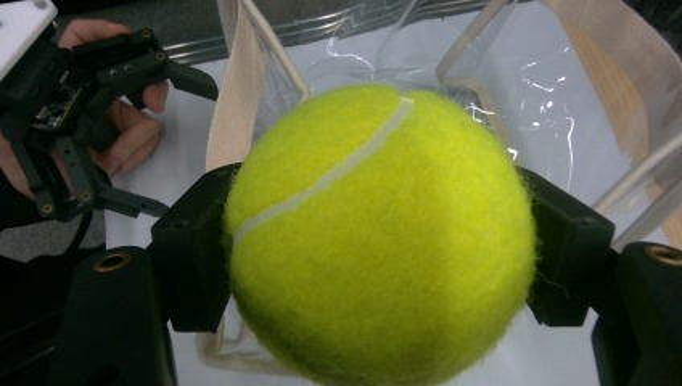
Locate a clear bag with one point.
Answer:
(565,89)

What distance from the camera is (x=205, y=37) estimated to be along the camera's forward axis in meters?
0.37

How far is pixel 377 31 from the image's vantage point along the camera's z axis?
0.37 m

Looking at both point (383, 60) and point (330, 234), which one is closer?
point (330, 234)

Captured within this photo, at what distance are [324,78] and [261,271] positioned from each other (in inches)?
12.46

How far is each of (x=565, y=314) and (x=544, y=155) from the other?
0.29m

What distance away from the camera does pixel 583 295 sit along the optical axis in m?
0.08

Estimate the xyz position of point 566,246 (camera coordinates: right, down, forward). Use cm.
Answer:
(4.9, 1.2, 7.5)

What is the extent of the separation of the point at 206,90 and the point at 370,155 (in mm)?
233

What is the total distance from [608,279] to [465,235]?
4.0 cm

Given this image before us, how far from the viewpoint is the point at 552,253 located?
0.08 m

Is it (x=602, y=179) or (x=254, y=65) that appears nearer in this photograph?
(x=254, y=65)

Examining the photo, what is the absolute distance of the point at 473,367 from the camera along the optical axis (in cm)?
28.0

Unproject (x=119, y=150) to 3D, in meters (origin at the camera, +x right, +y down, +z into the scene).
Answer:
(-0.183, -0.036, 0.289)

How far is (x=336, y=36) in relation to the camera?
368mm

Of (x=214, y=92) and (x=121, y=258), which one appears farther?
(x=214, y=92)

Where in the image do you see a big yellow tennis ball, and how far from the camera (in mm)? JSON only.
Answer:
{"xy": [382, 237], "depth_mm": 60}

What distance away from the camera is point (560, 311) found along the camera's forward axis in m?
0.08

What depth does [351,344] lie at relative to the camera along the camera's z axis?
0.201 feet
